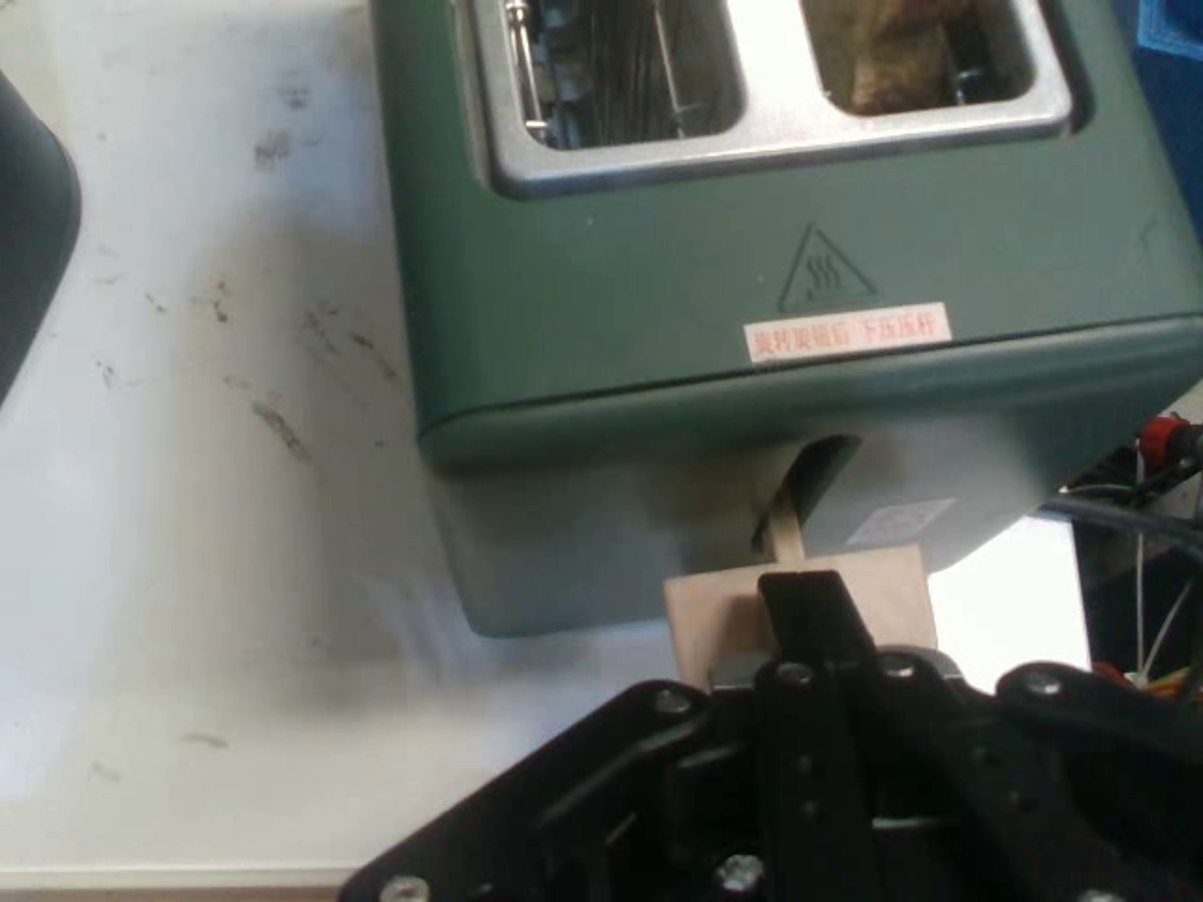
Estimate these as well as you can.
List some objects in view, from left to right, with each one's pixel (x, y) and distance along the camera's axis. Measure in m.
dark gray object: [40, 202], 0.321 m
green toaster: [675, 273], 0.167 m

